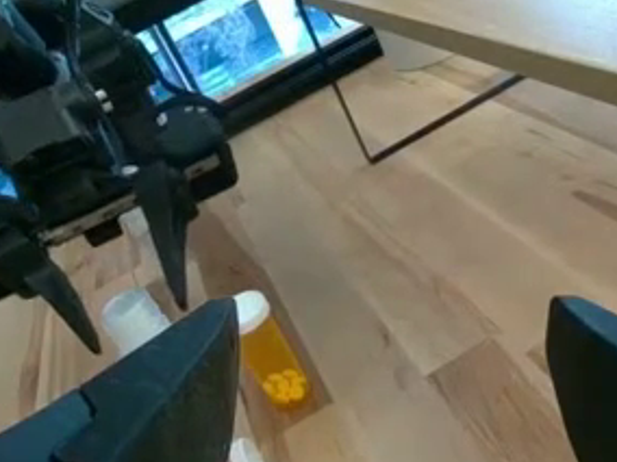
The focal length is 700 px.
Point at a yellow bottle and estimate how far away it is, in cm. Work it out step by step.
Location: (268, 356)
Endpoints: (236, 295), (295, 404)
Size in pixels = sqrt((295 - 236)^2 + (404 - 295)^2) = 124 px
True size: about 6.4 cm
Depth = focal length * true size / size in pixels = 700 * 6.4 / 124 = 36.1 cm
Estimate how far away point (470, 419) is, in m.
0.308
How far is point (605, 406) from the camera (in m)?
0.087
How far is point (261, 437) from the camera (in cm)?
35.1
